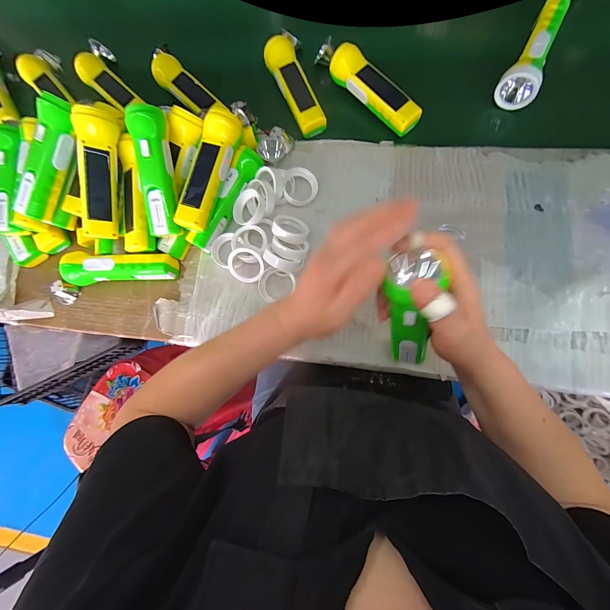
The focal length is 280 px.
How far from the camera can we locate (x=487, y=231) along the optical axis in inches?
15.01

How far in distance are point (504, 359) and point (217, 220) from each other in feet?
1.251

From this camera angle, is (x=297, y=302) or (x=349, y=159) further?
(x=349, y=159)

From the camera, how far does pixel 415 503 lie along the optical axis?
0.572 ft

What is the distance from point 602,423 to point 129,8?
4.594 ft

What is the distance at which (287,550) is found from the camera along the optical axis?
0.531 feet

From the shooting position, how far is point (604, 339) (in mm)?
344

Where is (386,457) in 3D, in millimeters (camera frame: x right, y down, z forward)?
(61, 114, 209)

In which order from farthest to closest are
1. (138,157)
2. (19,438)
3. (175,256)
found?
1. (19,438)
2. (175,256)
3. (138,157)

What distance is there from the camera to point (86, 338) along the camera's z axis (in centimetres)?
101.8

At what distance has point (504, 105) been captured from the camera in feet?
1.268

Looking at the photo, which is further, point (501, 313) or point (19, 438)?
point (19, 438)

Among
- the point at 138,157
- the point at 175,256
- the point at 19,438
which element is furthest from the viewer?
the point at 19,438

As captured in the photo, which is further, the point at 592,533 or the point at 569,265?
the point at 569,265

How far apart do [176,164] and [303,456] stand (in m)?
0.400

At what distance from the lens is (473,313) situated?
0.763 feet

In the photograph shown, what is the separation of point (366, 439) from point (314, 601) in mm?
107

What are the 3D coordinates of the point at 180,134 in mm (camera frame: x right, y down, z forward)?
(-167, -229, 376)

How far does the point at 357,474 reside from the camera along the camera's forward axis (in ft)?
0.651

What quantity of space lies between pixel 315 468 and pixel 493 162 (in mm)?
446

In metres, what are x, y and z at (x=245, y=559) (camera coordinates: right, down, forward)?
(-0.032, 0.136, 0.150)

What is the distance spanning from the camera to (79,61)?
0.449 m

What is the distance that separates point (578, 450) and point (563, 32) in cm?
69.4
